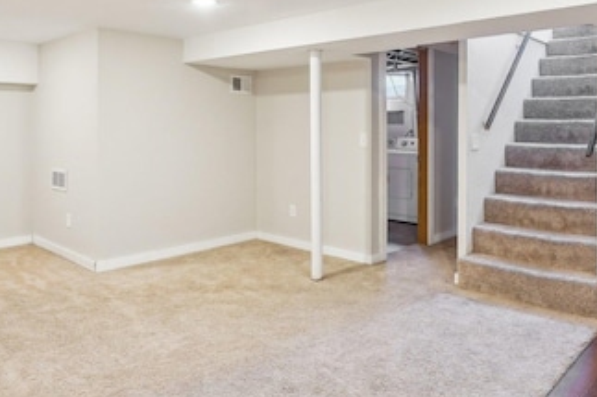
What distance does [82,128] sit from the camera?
5155 mm

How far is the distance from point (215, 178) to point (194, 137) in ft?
1.75

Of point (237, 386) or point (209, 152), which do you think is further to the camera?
point (209, 152)

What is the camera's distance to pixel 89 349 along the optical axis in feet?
11.3

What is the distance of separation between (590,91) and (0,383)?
5614 millimetres

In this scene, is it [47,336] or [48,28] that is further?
[48,28]

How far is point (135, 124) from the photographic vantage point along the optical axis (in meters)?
5.24

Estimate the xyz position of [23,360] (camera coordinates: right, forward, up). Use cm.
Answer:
(-163, 330, -94)

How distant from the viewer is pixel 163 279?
489 cm

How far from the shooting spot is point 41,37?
5397mm

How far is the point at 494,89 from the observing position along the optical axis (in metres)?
5.00

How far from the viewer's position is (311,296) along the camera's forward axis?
4.44 meters

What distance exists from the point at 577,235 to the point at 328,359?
2479mm

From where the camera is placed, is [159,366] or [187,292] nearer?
[159,366]

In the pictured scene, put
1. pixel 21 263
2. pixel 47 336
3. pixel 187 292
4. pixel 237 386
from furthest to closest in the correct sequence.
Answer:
pixel 21 263
pixel 187 292
pixel 47 336
pixel 237 386

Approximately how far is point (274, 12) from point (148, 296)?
2.51 meters

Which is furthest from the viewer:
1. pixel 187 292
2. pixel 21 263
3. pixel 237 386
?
pixel 21 263

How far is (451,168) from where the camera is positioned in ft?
21.5

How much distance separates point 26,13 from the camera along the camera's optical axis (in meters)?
4.23

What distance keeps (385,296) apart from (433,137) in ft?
7.76

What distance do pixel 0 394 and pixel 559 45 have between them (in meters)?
6.16

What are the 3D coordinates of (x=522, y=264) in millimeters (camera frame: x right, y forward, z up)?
(1805, 4489, -514)

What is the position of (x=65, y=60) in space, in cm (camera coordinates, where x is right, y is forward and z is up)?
(-242, 535, 144)
